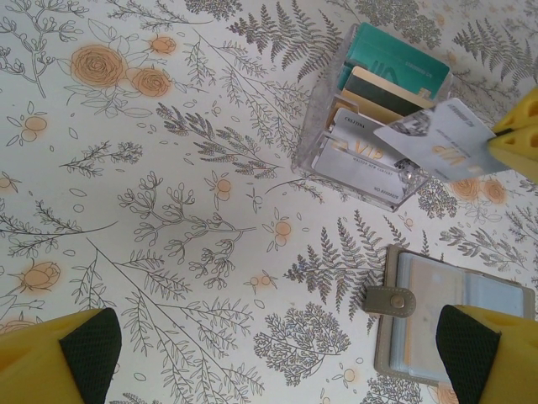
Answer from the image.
[request] Q: in the gripper frame, how should the end effector translate to align with the card holder at column 414, row 359?
[reply] 4.3 in to the right, then 5.8 in down
[request] What's the approach-axis offset to the card holder at column 414, row 359 from the fingertips?
[reply] 4.1 in
